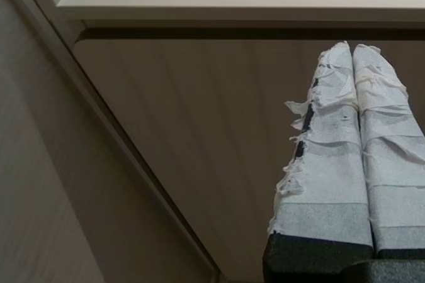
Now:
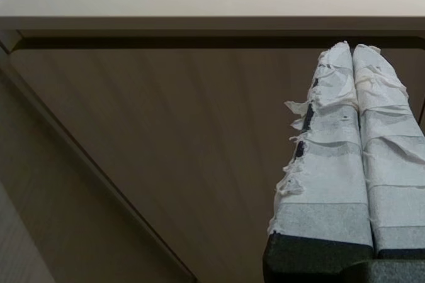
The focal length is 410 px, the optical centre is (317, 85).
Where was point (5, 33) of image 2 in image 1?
[68, 24]
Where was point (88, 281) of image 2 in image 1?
[128, 272]
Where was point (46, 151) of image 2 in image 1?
[94, 142]
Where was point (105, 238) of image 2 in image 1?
[142, 230]
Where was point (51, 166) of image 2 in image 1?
[98, 158]
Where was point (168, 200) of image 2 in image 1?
[207, 193]
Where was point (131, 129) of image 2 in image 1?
[182, 121]
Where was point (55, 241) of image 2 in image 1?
[100, 232]
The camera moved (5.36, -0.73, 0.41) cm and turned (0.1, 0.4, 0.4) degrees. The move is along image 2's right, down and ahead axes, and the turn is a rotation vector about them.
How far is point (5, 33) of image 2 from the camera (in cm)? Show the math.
Match in image 1: (68, 24)
Lens distortion: too large to triangulate
Estimated depth ≈ 37.7 cm
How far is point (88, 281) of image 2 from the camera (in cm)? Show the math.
Match in image 1: (128, 272)
Lens distortion: small
With the camera's turn undone = (128, 272) rotated by (-0.1, -0.4, -0.4) degrees = (126, 275)
Shift in x = 126 - 88 = 38 px
Pixels from centre = 126 - 317 = -191 px
Depth = (focal length × move right - pixels from centre × move ahead) / shift = (410 × 5.36 - (-191) × 0.41) / 38 = (2197.6 - (-78.31)) / 38 = 2275.91 / 38 = 59.9 cm
